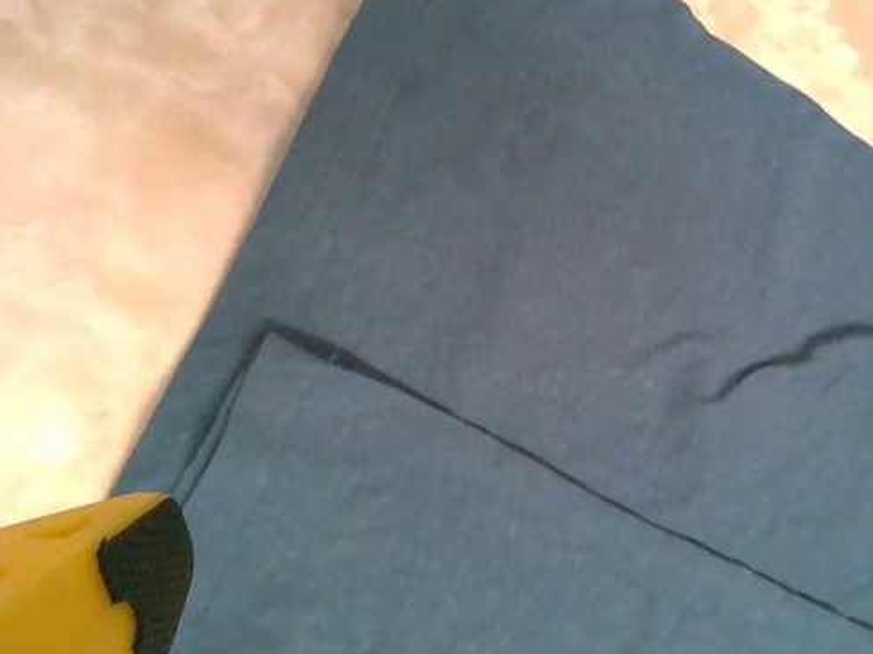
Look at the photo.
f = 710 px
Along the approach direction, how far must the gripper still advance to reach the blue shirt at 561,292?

The blue shirt at 561,292: 15.6 cm.

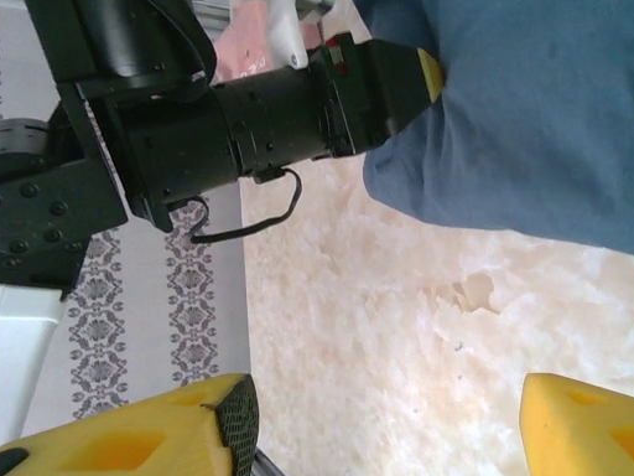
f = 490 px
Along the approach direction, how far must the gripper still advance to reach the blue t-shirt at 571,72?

The blue t-shirt at 571,72: 16.6 cm.

